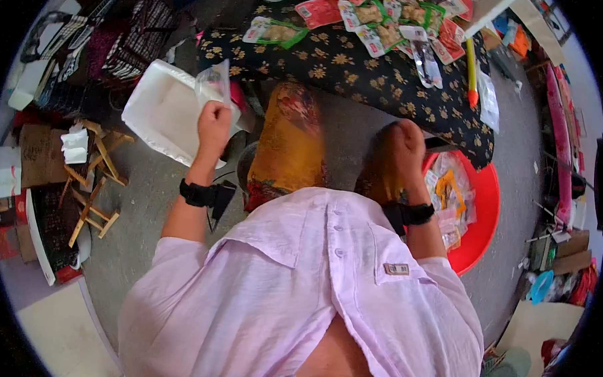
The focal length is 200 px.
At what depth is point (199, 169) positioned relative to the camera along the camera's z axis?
0.986ft

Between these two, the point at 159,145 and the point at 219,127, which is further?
the point at 159,145

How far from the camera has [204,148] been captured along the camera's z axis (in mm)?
298

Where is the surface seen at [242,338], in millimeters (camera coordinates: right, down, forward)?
(-46, 118, 123)

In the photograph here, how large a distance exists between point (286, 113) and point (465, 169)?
101.6cm

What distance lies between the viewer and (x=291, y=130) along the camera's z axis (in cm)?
39.1

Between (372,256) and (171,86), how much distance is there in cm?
70.1

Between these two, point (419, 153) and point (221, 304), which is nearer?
point (221, 304)

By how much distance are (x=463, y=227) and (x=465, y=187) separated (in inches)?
8.35

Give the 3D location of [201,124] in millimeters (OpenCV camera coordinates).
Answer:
(-165, -105, 296)

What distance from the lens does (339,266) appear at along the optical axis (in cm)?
19.7

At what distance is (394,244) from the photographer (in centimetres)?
23.7

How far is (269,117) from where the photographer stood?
395 millimetres

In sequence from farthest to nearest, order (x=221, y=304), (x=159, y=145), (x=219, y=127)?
(x=159, y=145), (x=219, y=127), (x=221, y=304)

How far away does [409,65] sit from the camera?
358 mm

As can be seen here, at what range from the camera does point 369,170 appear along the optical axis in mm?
468

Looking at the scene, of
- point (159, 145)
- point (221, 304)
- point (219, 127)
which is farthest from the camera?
point (159, 145)

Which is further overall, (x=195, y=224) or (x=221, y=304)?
(x=195, y=224)

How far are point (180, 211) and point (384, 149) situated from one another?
17.35 inches

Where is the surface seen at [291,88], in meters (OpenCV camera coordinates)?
(-0.020, -0.201, 0.379)

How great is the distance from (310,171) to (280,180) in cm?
6.6

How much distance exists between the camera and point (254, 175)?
0.420 m

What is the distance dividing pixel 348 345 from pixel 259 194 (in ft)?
1.093
